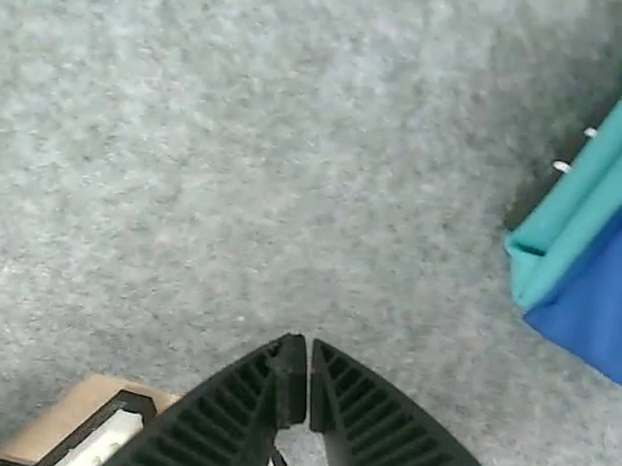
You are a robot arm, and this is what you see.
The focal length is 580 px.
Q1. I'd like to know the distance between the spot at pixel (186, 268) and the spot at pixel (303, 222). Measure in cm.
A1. It's about 4.9 cm.

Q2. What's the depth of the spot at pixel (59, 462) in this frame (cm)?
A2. Approximately 25.1 cm.

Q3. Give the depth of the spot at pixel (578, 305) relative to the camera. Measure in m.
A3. That's 0.191 m.

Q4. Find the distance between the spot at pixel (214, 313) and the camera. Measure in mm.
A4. About 232 mm.

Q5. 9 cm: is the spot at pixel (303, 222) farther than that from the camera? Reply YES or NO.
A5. YES.

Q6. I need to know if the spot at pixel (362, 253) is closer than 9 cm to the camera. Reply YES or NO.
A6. NO.

